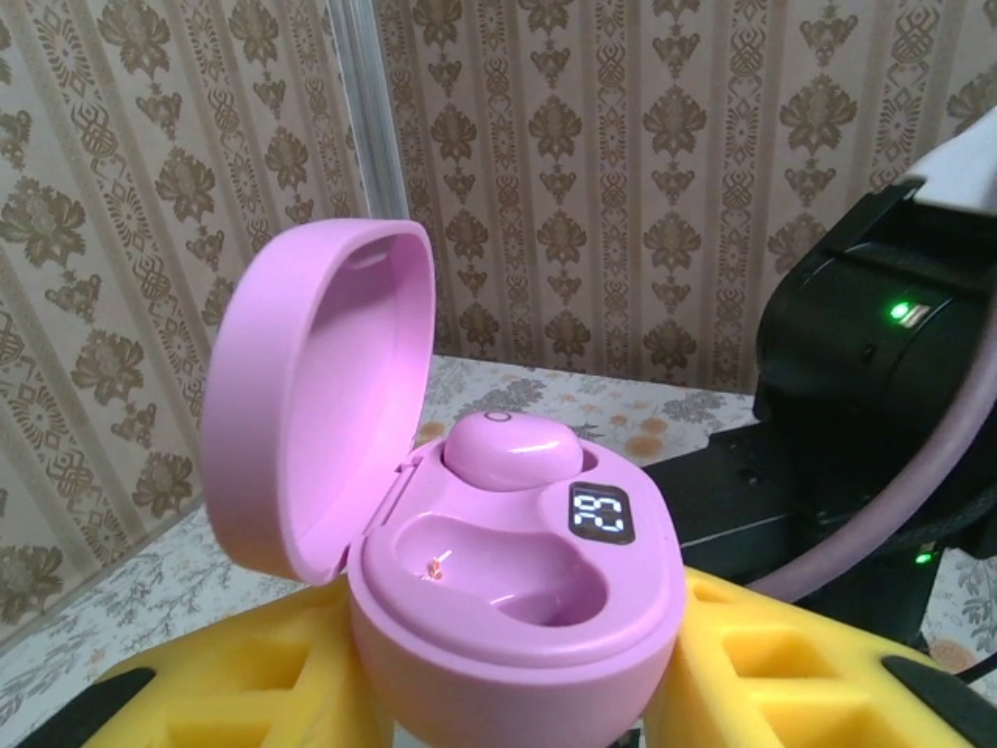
- In cm, what is the displacement from the camera's optical center to the display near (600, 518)? Use the axes x right, y down, z forward.
= (1.3, 1.9, 7.9)
- Could you estimate the x, y, z coordinates of the pink earbud relative to the camera? I'd like them in cm, and the axes are x right, y down, z forward.
= (-0.2, 1.1, 8.7)
